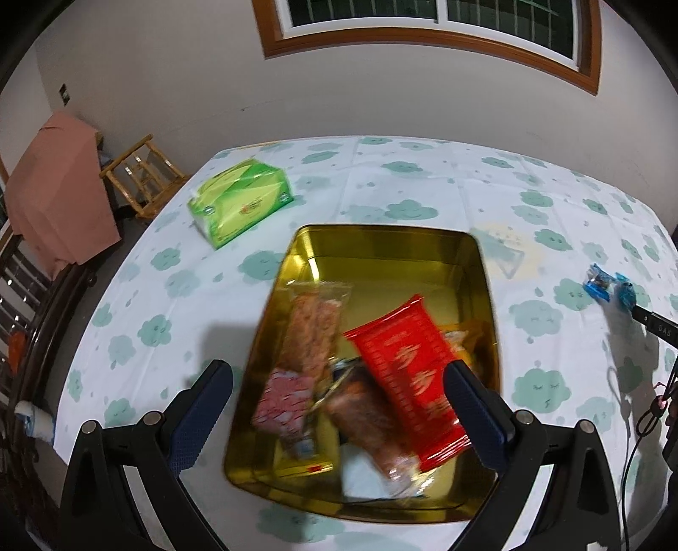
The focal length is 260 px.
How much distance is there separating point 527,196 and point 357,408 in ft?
1.331

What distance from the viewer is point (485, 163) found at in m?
0.384

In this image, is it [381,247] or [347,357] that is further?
[381,247]

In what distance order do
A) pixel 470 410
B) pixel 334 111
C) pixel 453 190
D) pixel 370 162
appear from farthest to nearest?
pixel 334 111 > pixel 370 162 > pixel 453 190 > pixel 470 410

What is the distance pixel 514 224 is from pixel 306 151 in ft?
1.308

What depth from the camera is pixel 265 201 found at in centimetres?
32.5

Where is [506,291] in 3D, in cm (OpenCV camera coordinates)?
(17.6, 0.3, 23.3)

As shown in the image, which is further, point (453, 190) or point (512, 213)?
point (453, 190)

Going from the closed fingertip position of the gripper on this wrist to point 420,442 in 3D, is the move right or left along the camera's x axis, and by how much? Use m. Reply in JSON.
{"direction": "right", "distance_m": 0.047}

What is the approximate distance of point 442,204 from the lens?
1.055 ft

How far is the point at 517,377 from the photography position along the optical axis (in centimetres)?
18.2

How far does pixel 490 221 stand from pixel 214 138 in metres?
1.410

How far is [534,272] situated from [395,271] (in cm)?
17.2

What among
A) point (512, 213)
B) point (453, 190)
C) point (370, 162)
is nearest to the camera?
point (512, 213)

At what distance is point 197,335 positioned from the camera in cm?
25.0

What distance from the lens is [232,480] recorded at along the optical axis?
0.125m

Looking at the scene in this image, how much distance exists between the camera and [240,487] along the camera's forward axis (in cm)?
12.1

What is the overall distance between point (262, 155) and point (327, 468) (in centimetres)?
55.2

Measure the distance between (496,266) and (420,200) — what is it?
139 millimetres

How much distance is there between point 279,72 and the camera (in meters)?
0.838

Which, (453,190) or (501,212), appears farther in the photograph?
(453,190)

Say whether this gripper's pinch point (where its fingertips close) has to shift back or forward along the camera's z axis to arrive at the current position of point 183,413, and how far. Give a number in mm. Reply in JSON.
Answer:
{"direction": "back", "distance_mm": 65}

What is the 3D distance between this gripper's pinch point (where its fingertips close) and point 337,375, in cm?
6.8

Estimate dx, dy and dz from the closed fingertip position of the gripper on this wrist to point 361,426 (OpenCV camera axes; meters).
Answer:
(0.015, 0.054, 0.021)

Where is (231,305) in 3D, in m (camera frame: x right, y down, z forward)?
(-0.116, 0.019, 0.267)

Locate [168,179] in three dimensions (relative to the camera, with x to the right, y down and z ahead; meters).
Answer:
(-1.049, -0.672, 1.273)

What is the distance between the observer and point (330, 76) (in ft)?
2.743
